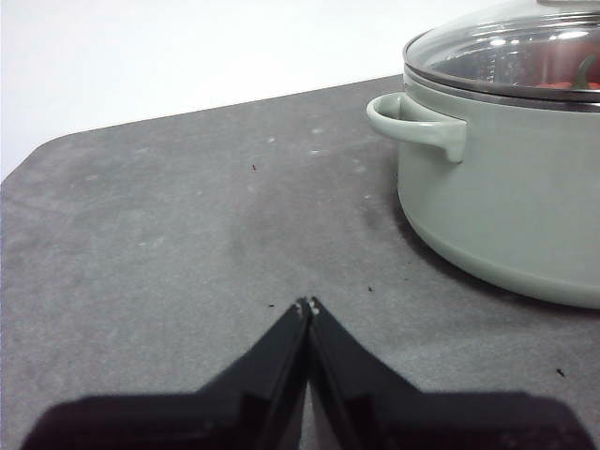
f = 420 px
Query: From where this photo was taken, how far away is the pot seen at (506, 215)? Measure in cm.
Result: 23.8
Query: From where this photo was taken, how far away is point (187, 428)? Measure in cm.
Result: 5.2
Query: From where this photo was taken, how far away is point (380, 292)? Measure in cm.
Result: 30.5
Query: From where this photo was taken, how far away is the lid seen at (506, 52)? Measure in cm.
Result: 35.8
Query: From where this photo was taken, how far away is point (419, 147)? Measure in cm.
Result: 27.5
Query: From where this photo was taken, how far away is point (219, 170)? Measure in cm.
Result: 52.0
